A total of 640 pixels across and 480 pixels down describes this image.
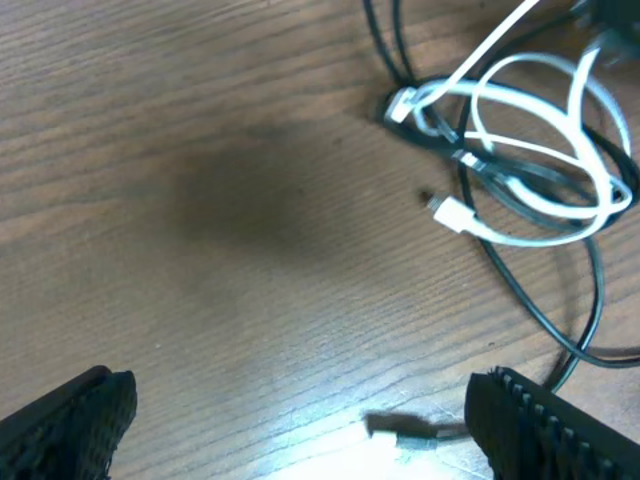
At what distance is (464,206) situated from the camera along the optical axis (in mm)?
251

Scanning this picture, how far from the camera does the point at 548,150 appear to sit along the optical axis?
0.863ft

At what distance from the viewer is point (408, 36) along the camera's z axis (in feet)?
0.89

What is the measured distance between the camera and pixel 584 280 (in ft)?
0.83

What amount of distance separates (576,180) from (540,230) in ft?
0.13

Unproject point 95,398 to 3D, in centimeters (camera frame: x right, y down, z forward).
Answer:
(-4.1, 2.9, 7.7)

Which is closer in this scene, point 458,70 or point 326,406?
point 326,406

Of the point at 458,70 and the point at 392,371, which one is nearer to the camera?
the point at 392,371

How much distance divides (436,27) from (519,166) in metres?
0.10

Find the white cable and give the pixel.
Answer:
[542, 147]

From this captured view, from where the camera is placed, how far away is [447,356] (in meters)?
0.24

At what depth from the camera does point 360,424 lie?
232mm

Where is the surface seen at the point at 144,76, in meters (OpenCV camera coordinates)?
(-0.107, -0.099, 0.257)

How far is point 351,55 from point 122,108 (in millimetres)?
143

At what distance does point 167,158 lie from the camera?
0.820 ft

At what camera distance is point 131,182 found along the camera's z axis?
24.6 cm

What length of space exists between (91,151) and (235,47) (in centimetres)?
10.7
